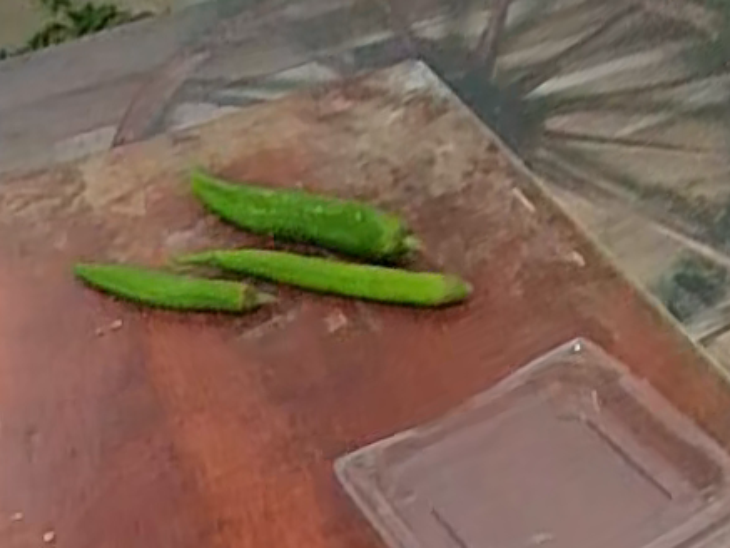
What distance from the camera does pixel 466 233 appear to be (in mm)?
575

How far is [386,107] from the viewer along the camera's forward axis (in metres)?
0.690

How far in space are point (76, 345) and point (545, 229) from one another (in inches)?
10.30

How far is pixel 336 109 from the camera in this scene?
2.280ft

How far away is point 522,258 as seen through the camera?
1.808ft

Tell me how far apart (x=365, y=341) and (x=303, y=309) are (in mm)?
42

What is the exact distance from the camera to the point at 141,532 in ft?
1.414

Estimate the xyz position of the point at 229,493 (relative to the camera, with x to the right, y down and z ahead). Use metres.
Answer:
(-0.060, 0.097, 0.443)

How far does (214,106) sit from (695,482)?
1.460 feet

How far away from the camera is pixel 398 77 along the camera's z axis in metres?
0.717

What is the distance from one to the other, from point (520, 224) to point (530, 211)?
0.014m

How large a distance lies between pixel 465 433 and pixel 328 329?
0.332 ft

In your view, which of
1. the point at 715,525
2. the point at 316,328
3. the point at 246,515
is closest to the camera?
the point at 715,525

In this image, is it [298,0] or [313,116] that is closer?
[313,116]

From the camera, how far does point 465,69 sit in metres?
0.757

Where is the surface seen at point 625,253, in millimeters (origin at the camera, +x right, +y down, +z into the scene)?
(143, -11, 563)

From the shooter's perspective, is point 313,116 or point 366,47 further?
point 366,47

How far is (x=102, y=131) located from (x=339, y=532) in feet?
1.306

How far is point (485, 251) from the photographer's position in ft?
1.835

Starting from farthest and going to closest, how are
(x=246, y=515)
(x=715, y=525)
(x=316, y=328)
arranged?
(x=316, y=328)
(x=246, y=515)
(x=715, y=525)

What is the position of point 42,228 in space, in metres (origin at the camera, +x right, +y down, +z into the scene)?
(-0.197, -0.028, 0.610)

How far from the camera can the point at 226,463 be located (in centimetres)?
45.7

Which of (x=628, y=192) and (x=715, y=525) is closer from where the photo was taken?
(x=715, y=525)
